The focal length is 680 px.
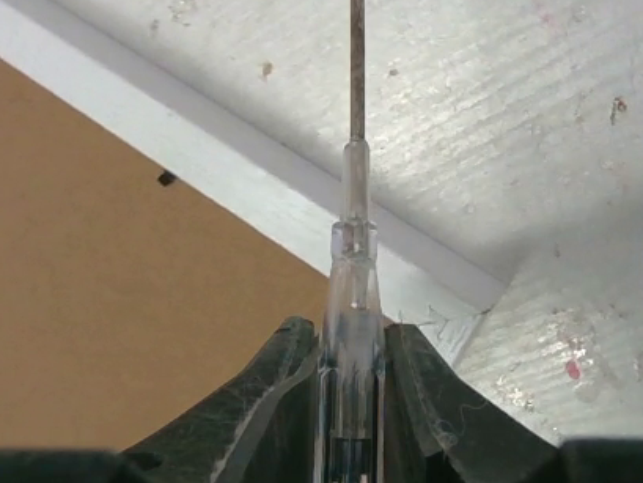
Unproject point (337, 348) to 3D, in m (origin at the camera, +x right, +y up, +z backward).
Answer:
(0.003, -0.019, -0.123)

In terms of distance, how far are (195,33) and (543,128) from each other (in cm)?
11.7

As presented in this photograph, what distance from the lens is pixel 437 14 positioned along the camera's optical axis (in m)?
0.19

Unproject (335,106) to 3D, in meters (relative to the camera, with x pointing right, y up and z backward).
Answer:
(0.005, 0.041, -0.211)

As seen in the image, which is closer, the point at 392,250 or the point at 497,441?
the point at 497,441

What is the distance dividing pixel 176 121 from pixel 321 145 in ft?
0.15

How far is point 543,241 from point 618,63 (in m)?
0.05

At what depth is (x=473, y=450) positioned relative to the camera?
0.245 ft

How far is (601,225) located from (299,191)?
89 mm

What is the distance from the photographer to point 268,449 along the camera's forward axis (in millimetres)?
78

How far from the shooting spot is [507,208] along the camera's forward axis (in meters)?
0.19

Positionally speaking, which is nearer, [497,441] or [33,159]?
[497,441]

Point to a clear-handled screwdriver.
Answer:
(357,109)

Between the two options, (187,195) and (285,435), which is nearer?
(285,435)

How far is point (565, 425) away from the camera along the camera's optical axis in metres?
0.20

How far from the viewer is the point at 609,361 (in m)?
0.19

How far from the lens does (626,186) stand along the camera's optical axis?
0.18 meters

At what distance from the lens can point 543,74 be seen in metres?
0.18
